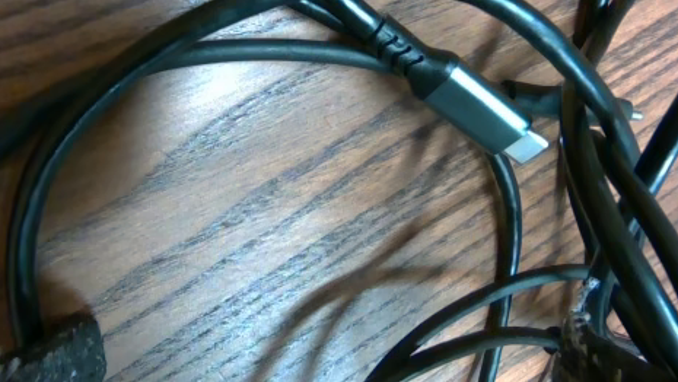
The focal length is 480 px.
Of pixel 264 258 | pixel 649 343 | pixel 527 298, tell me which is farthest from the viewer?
pixel 527 298

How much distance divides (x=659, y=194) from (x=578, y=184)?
100 mm

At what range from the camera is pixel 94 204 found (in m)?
0.088

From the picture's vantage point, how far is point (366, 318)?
12.5cm

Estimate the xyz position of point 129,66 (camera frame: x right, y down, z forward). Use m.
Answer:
(-0.035, -0.021, 0.078)

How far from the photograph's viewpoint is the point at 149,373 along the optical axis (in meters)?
0.104

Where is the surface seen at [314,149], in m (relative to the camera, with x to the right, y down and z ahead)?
(-0.005, -0.009, 0.103)

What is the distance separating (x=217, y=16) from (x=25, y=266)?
2.19 inches

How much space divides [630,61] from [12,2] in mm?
150

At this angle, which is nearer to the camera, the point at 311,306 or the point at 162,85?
the point at 162,85

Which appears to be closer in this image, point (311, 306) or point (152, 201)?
point (152, 201)

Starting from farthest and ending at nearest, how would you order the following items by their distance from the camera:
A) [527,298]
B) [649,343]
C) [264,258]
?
[527,298] > [264,258] > [649,343]

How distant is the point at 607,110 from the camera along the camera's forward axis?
94 millimetres

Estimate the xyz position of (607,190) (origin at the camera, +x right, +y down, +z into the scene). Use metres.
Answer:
(0.047, 0.000, 0.084)

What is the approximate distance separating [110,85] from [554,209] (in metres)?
0.124

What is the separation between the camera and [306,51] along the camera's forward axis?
0.092 metres

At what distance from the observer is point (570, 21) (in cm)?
12.2

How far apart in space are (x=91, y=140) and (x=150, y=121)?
0.011m

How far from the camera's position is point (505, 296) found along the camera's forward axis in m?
0.135

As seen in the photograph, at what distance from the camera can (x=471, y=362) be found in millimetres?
150

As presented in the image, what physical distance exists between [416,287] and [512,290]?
2.8 centimetres

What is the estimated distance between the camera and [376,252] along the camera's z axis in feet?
0.393
